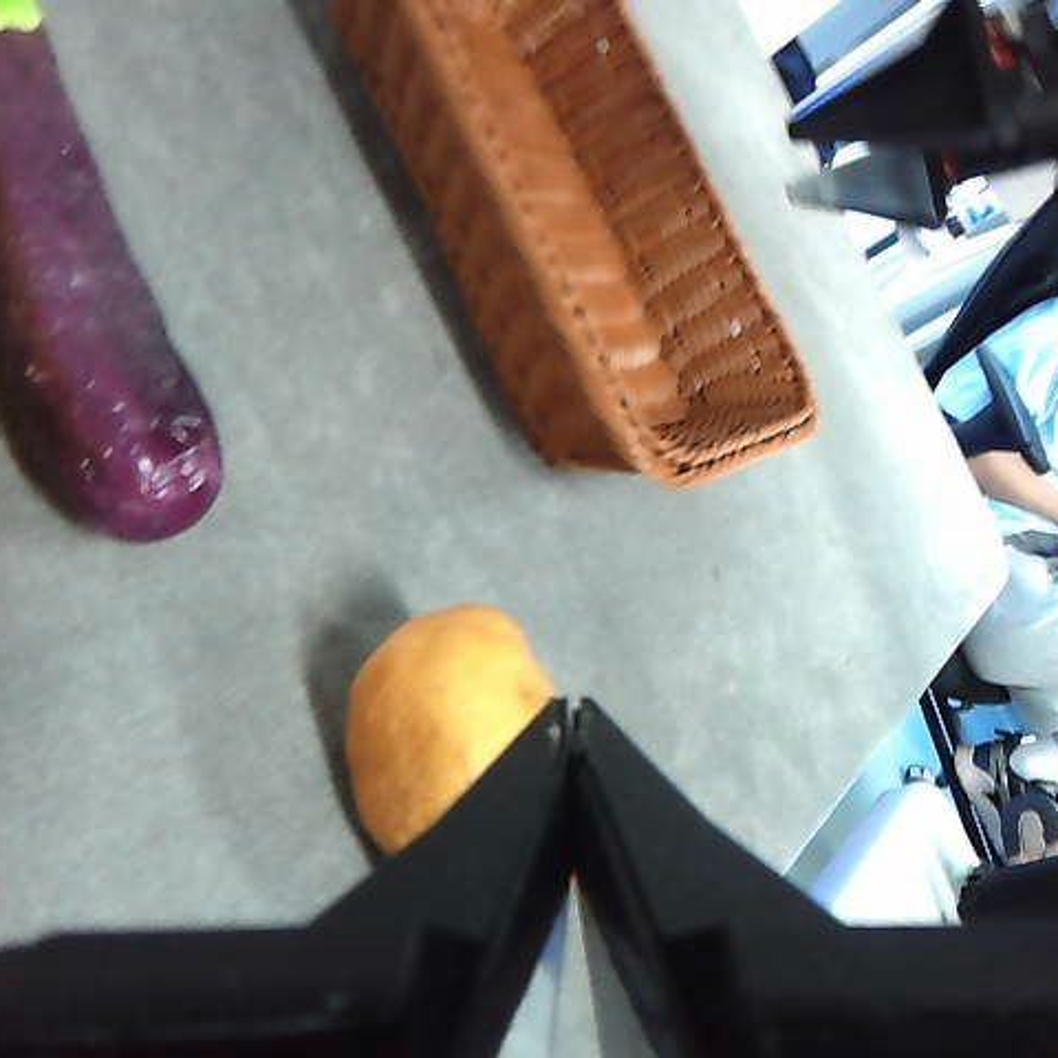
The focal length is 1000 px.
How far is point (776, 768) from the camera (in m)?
0.453
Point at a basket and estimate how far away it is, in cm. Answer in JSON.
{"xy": [598, 265], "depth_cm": 48.2}
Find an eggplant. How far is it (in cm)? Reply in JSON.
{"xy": [71, 309], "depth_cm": 23.7}
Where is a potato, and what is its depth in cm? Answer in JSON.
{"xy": [433, 706], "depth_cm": 25.7}
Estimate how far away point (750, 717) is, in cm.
45.2
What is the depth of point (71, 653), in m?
0.238
